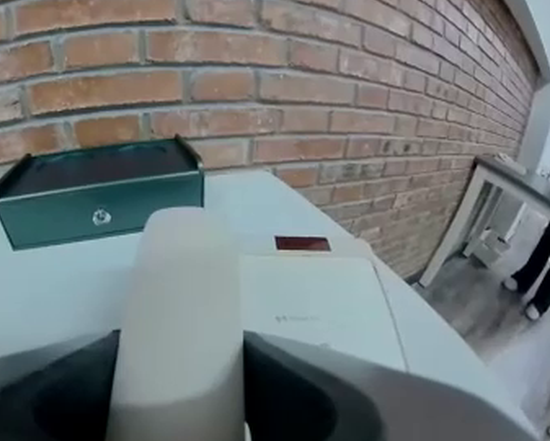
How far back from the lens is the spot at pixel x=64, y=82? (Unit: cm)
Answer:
I'd estimate 22.6 centimeters.
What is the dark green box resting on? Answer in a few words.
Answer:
On the white tabletop
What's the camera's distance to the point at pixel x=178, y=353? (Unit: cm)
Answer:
Close to 7.3 centimeters.
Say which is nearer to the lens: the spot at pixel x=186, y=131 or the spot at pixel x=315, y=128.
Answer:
That would be the spot at pixel x=186, y=131.
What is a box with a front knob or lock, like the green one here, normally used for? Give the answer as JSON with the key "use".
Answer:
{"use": "storing small items"}
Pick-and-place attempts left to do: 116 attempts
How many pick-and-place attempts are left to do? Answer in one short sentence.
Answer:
There are 116 attempts left to do.
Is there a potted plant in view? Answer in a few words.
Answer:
No, there isn't.
